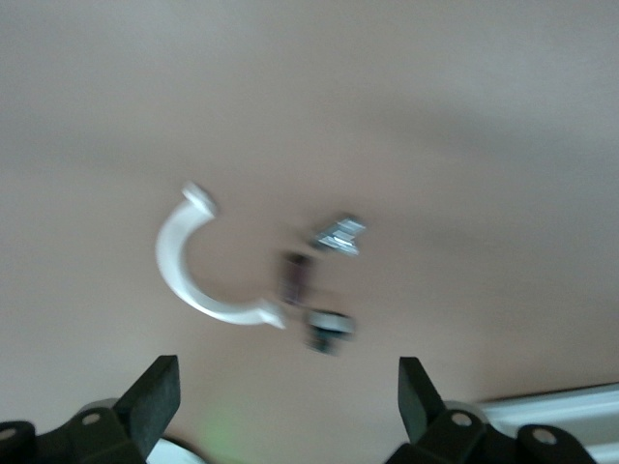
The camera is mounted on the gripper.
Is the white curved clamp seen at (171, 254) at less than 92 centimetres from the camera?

Yes.

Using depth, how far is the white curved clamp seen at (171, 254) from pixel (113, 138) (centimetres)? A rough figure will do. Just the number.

15

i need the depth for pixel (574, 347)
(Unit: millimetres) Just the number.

530

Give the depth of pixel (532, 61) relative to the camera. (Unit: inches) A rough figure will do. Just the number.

15

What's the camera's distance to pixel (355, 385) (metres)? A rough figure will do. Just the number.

0.56

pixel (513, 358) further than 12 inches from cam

Yes.

